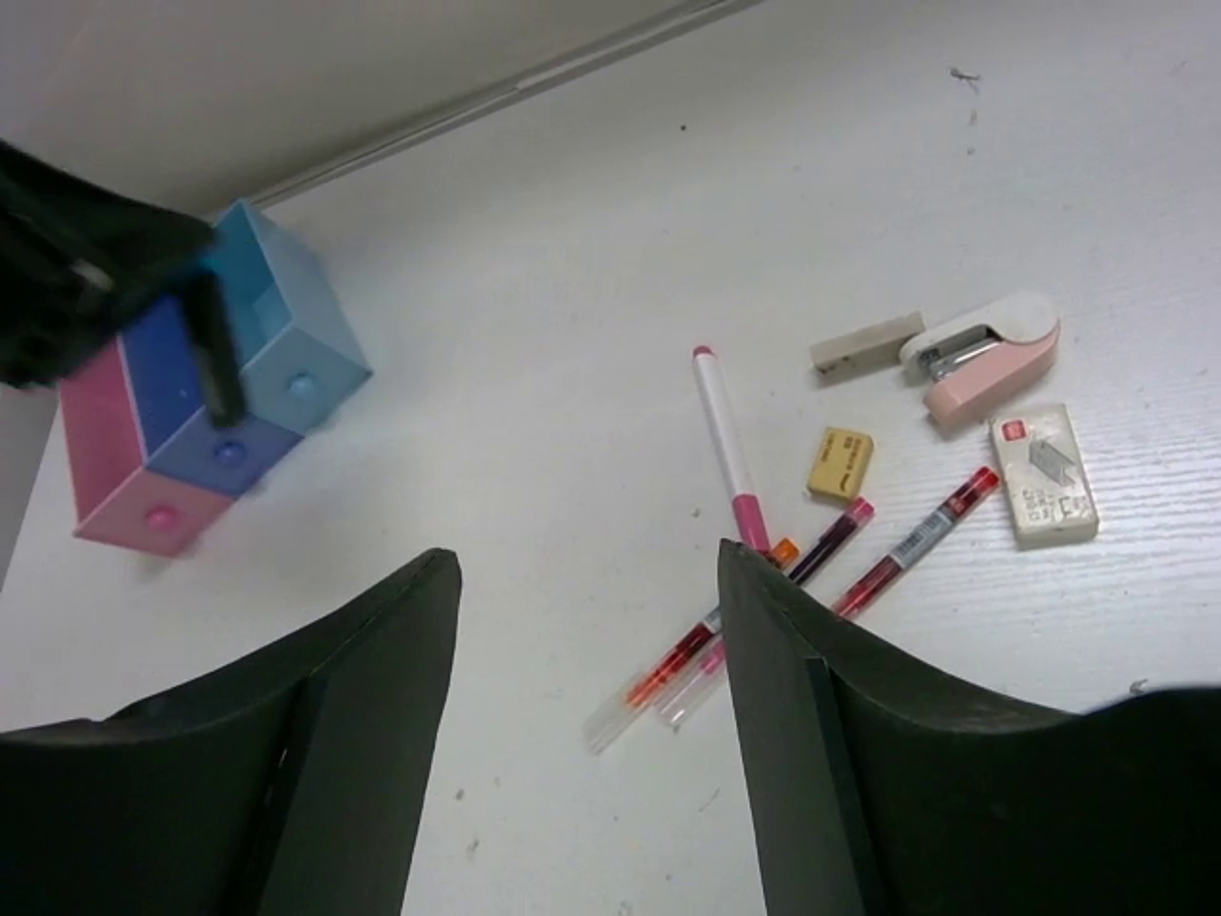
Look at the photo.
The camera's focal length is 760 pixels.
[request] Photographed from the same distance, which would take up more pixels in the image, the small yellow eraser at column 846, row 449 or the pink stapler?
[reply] The pink stapler.
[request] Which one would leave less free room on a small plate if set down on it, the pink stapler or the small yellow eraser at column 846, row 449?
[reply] The pink stapler.
